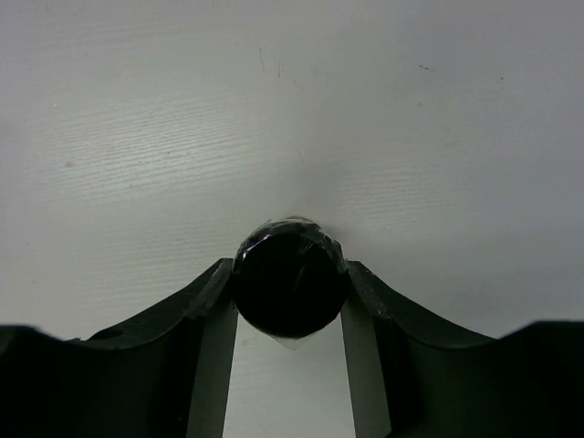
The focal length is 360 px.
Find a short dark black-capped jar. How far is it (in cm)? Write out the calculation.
Location: (290, 278)
Edges: (233, 291), (346, 266)
Apparent size = √((346 - 233)² + (291 - 266)²) = 116 px
Physical size ≈ 3.9 cm
Depth = focal length × physical size / apparent size = 360 × 3.9 / 116 = 12.1 cm
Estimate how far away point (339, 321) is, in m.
0.226
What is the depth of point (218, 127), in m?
0.226
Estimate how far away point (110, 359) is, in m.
0.046
